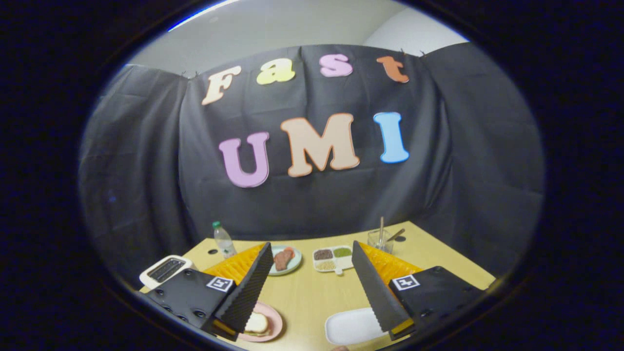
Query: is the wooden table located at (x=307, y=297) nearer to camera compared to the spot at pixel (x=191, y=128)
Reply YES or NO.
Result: YES
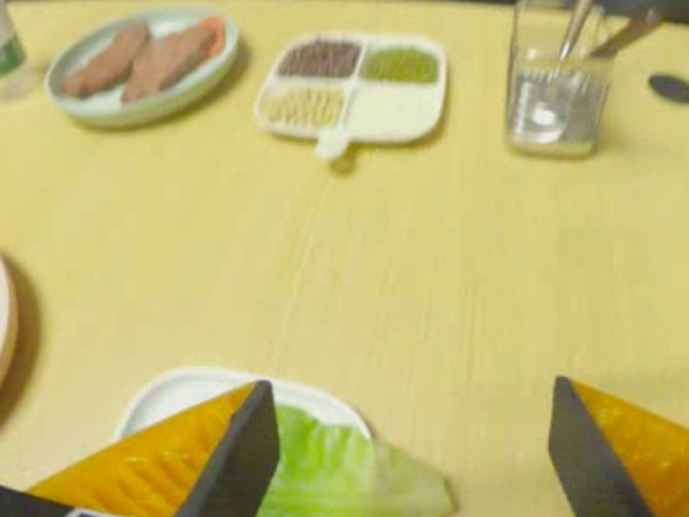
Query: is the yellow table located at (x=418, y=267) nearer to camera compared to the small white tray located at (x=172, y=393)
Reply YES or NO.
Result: NO
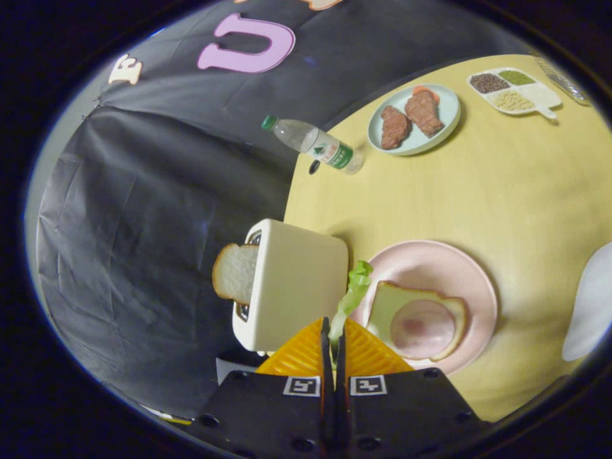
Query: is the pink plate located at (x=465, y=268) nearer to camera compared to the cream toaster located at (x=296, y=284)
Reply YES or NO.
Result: YES
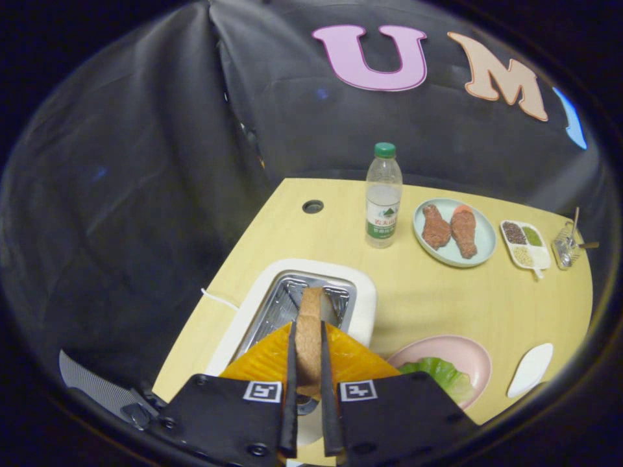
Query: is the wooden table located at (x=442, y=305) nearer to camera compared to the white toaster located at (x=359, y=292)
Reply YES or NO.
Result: NO
